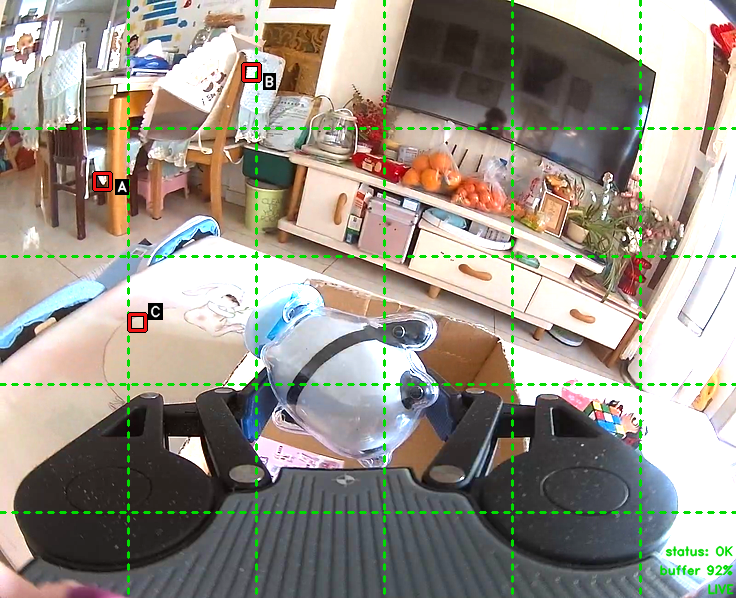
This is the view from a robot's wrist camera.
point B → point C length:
1261 mm
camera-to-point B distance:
1176 mm
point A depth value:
1228 mm
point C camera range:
362 mm
